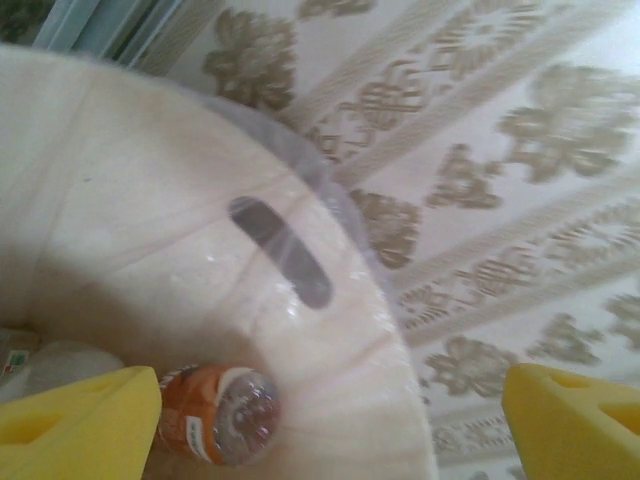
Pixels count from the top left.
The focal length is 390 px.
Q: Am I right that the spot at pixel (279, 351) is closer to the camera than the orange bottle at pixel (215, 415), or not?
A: nope
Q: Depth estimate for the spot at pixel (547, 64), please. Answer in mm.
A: approx. 205 mm
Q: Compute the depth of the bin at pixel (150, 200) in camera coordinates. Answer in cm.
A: approx. 21.9 cm
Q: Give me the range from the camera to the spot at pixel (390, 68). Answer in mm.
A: approx. 229 mm
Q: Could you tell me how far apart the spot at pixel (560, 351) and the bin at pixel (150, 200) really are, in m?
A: approx. 0.296 m
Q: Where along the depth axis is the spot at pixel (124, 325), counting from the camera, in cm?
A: approx. 31.0 cm
